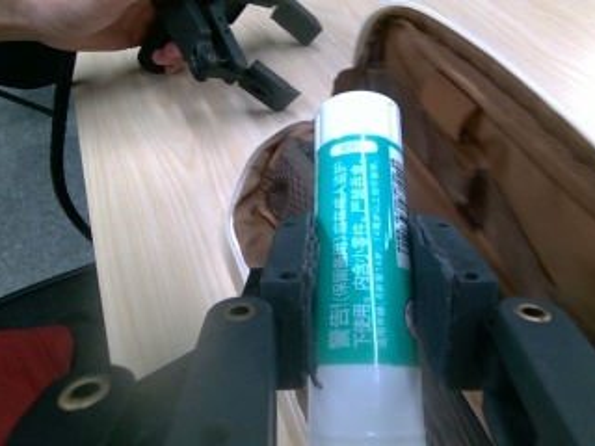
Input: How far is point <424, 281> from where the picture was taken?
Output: Close to 3.4 in.
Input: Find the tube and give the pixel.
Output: <361, 242>
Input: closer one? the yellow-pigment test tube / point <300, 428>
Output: I'd need a view that shows the yellow-pigment test tube, and this one doesn't.
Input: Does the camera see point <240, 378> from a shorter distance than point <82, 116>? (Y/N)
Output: Y.
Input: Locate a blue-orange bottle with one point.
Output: I can't spot any blue-orange bottle.
